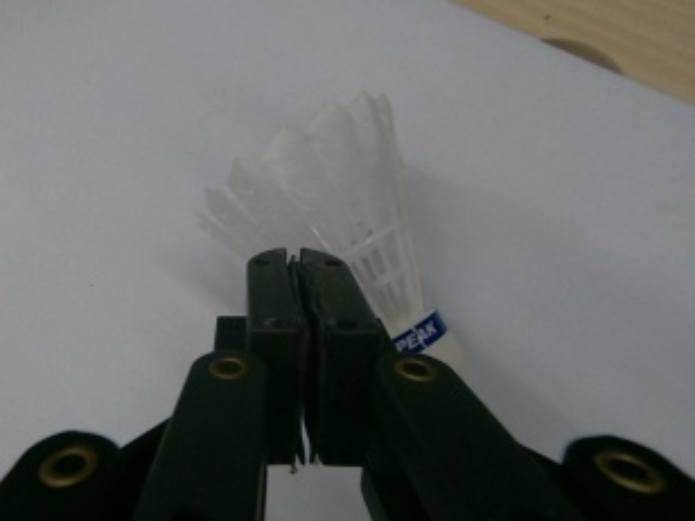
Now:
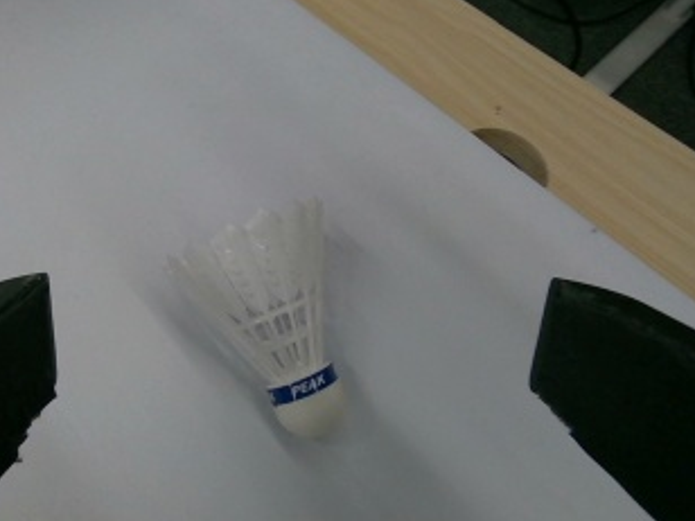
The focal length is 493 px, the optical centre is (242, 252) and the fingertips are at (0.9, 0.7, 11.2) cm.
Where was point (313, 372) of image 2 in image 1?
[415, 322]
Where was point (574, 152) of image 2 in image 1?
[649, 49]
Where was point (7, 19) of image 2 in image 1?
out of view
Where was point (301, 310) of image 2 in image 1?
[391, 239]
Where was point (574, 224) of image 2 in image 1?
[686, 116]
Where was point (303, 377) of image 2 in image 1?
[405, 330]
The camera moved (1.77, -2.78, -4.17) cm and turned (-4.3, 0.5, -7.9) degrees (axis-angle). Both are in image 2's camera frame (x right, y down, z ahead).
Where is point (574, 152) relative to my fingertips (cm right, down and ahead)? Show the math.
Same point in image 1: (649, 49)
Lens distortion: small
Corrected for the turn = (649, 49) rotated by (4.3, -0.5, 7.9) degrees = (681, 66)
Shift in x = 681 − 574 = 107 px
Pixels from centre = 681 − 242 = 439 px
Depth = (focal length × move right − pixels from centre × move ahead) / shift = (493 × 1.77 − 439 × (-4.17)) / 107 = (872.61 − (-1830.63)) / 107 = 2703.24 / 107 = 25.3 cm
Right of the camera ≈ 17.2 cm
Down from the camera ≈ -5.2 cm
From the fingertips = (right, down, depth) − fingertips = (17.2, -5.2, 25.3) − (0.9, 0.7, 11.2) = (16.3, -5.9, 14.1) cm
Is that point where the fingertips would close? no
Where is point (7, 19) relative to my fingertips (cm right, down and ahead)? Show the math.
Same point in image 1: out of view, so can't triangulate
Depth by eye ≈ 27.2 cm
Right of the camera ≈ -13.1 cm
Down from the camera ≈ -13.0 cm
From the fingertips = (right, down, depth) − fingertips = (-13.1, -13.0, 27.2) − (0.9, 0.7, 11.2) = (-14.0, -13.7, 16.0) cm
Is that point where the fingertips would close? no
